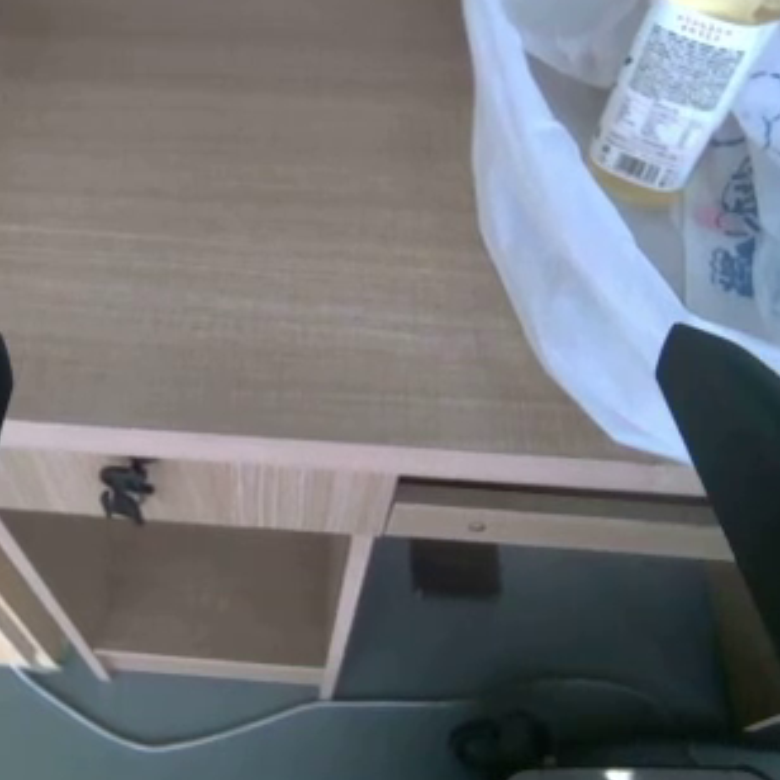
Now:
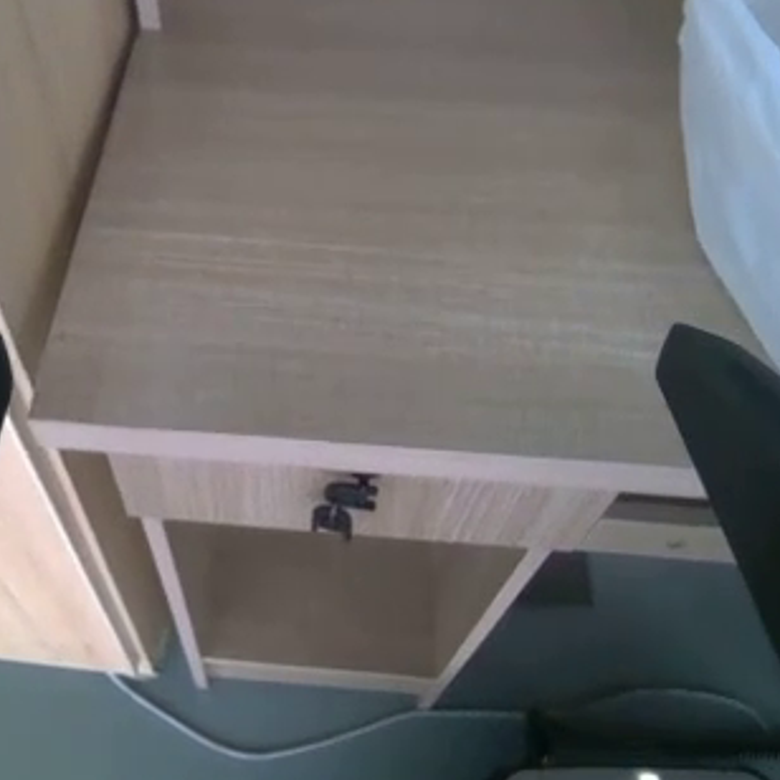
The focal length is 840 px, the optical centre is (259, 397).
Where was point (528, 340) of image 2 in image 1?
[296, 324]
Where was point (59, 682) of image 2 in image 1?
out of view
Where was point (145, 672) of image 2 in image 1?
[46, 664]
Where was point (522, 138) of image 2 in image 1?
[328, 127]
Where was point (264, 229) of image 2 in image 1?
[55, 218]
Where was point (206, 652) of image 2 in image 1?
[95, 644]
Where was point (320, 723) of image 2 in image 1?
[221, 715]
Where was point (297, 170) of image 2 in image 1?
[98, 161]
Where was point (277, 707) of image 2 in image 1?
[179, 700]
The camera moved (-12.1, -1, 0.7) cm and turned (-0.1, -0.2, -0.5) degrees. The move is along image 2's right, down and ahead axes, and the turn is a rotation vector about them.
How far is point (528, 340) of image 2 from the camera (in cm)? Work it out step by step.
In image 1: (296, 324)
Lens distortion: small
Without the rotation = (296, 324) rotated by (0.1, 0.2, 0.5) degrees = (300, 323)
Disparity in x = 300 − 528 = -228 px
Pixels from centre = 300 − 259 = 41 px
Depth = (focal length × move right − pixels from centre × move ahead) / disparity = (840 × (-12.1) − 41 × 0.7) / (-228) = (-10164 − 28.7) / (-228) = -10192.7 / (-228) = 44.7 cm
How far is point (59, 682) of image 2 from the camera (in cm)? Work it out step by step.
In image 1: out of view, so can't triangulate
Estimated depth ≈ 105.1 cm
